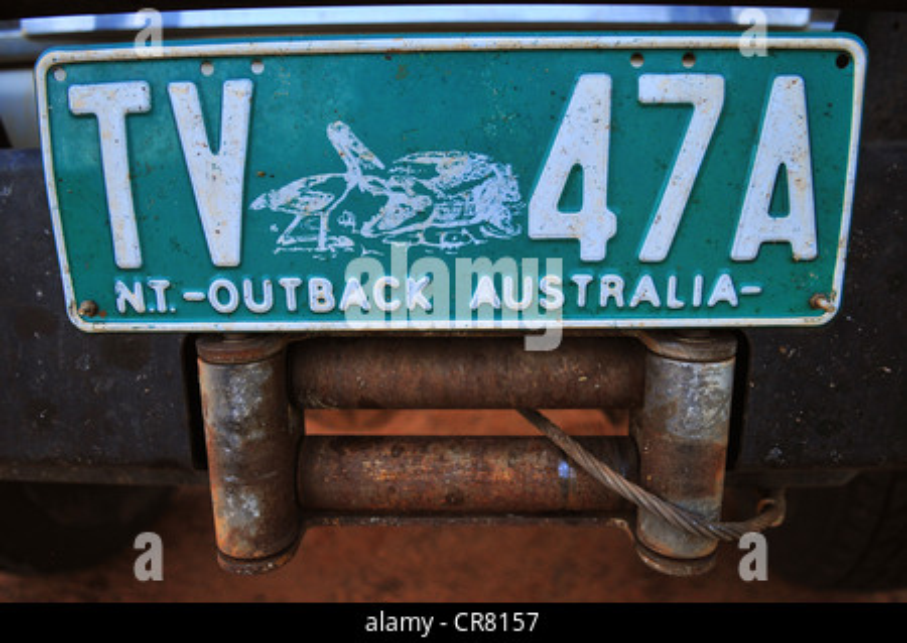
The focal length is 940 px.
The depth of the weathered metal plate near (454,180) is 425 mm.
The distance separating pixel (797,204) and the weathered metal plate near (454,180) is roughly 157 mm.
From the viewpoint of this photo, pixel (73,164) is 433 mm away.
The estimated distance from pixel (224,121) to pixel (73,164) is 75 mm.
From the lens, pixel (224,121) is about 423 mm away.
